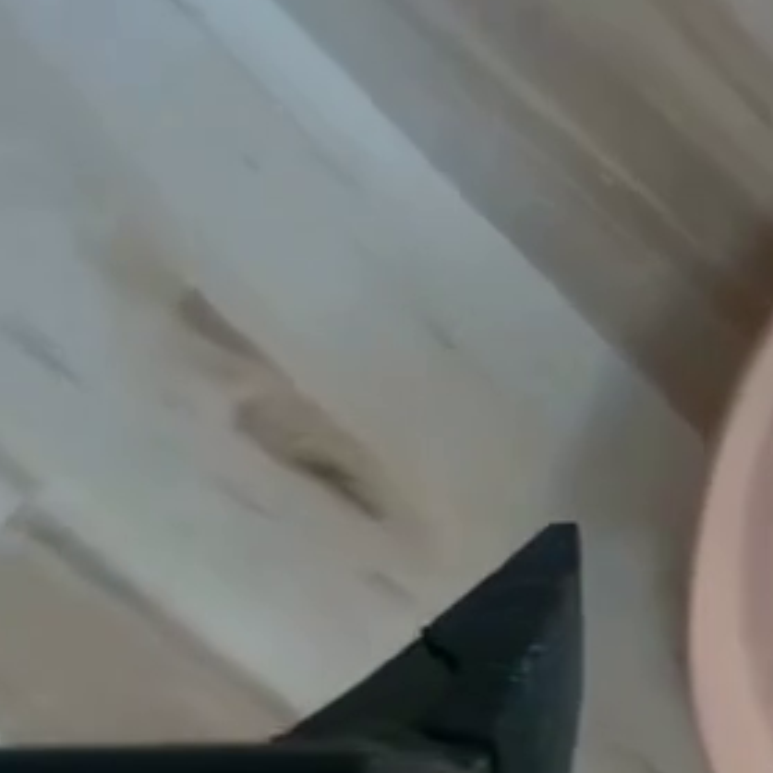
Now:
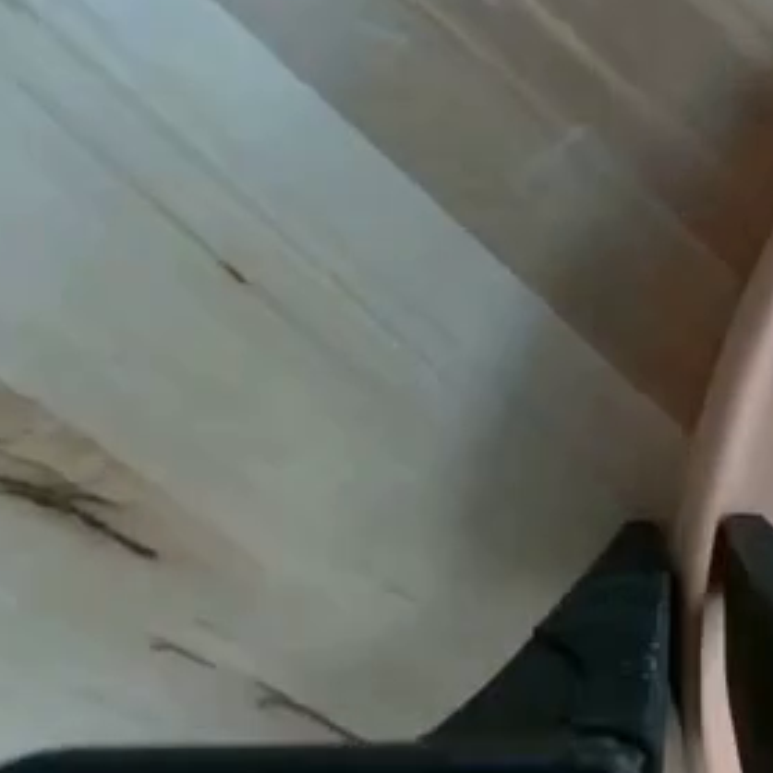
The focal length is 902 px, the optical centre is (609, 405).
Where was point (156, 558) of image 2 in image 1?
[380, 516]
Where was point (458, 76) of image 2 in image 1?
[583, 224]
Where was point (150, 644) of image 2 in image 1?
[371, 573]
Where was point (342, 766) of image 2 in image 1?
on the gripper
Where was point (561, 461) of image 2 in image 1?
[638, 468]
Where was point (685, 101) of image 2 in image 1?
[723, 239]
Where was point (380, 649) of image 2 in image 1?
hidden
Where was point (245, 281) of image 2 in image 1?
[450, 343]
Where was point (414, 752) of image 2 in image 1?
on the gripper
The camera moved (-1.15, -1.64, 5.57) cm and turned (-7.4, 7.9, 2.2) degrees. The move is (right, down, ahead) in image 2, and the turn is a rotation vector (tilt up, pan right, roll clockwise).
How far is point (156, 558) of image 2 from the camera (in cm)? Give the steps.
Match in image 1: (380, 516)
Lens distortion: small
With the camera's turn undone = (380, 516) rotated by (7.4, -7.9, -2.2) degrees = (247, 413)
Disparity in y = 413 - 558 = -145 px
Pixels from centre = 413 - 405 = 8 px
Depth = (focal length · move down - pixels from centre · move ahead) / disparity = (902 · (-1.64) - 8 · 5.57) / (-145) = (-1479.28 - 44.56) / (-145) = -1523.84 / (-145) = 10.5 cm
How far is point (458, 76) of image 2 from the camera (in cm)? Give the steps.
Match in image 1: (583, 224)
Lens distortion: small
With the camera's turn undone = (583, 224) rotated by (7.4, -7.9, -2.2) degrees = (444, 99)
Disparity in y = 99 - 76 = 23 px
Pixels from centre = 99 - 405 = -306 px
Depth = (focal length · move down - pixels from centre · move ahead) / disparity = (902 · (-1.64) - (-306) · 5.57) / 23 = (-1479.28 - (-1704.42)) / 23 = 225.14 / 23 = 9.8 cm
